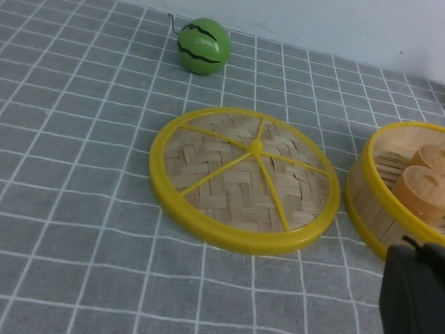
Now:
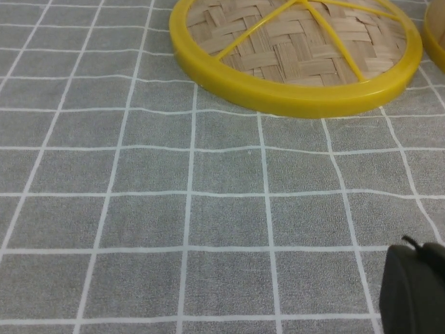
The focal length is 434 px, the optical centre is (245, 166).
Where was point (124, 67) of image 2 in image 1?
[107, 186]
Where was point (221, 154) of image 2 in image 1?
[169, 280]
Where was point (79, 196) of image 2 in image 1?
[54, 305]
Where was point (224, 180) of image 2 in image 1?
[167, 304]
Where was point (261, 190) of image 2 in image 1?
[193, 317]
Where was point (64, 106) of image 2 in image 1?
[53, 218]
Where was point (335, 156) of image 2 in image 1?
[255, 293]
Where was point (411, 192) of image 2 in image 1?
[303, 332]
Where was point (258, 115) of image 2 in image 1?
[204, 246]
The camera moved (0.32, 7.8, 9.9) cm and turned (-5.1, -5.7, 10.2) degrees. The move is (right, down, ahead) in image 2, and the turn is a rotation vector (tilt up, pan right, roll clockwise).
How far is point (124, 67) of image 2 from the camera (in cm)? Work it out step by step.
Match in image 1: (107, 186)
Lens distortion: small
Corrected for the turn = (107, 186) rotated by (5.1, 5.7, -10.2) degrees = (155, 167)
Parallax in y = 167 - 67 = 100 px
Pixels from centre = 167 - 166 = 1 px
Depth = (focal length * move down - pixels from centre * move ahead) / parallax = (434 * 7.8 - 1 * 9.9) / 100 = (3385.2 - 9.9) / 100 = 3375.3 / 100 = 33.8 cm
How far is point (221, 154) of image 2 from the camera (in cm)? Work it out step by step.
Match in image 1: (169, 280)
Lens distortion: small
Corrected for the turn = (169, 280) rotated by (5.1, 5.7, -10.2) degrees = (231, 246)
Parallax in y = 246 - 154 = 92 px
Pixels from centre = 246 - 166 = 80 px
Depth = (focal length * move down - pixels from centre * move ahead) / parallax = (434 * 7.8 - 80 * 9.9) / 92 = (3385.2 - 792) / 92 = 2593.2 / 92 = 28.2 cm
